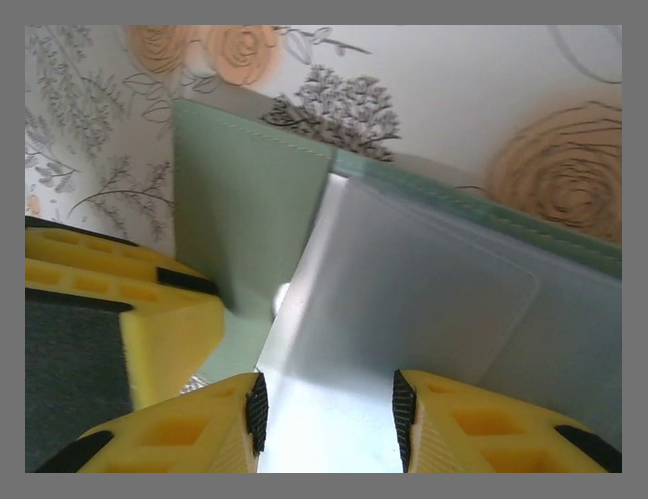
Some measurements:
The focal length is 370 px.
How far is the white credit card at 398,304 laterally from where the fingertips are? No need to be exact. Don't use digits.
two centimetres to the right
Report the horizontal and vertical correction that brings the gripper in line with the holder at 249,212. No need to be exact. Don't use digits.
three centimetres to the left, three centimetres up
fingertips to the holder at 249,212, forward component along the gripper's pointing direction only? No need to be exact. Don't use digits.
four centimetres
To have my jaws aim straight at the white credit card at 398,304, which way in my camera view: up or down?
up
